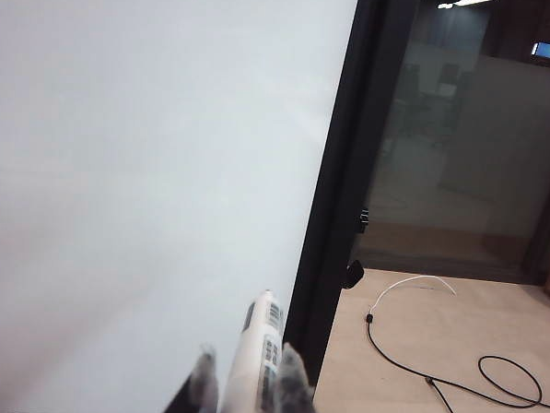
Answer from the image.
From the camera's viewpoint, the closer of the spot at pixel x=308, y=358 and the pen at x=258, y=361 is the pen at x=258, y=361.
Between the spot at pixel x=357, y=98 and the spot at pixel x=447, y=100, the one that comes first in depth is the spot at pixel x=357, y=98.
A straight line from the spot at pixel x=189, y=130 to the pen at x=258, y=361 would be 23.1 cm long.
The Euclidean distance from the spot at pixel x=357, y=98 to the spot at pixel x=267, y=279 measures 16.3 cm.
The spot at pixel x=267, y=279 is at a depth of 35.2 cm.
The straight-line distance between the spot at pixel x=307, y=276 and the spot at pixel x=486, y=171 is 228.9 cm.
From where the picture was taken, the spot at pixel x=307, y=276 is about 34.7 cm away.
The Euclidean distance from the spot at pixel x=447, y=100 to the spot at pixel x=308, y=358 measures 205.5 cm.
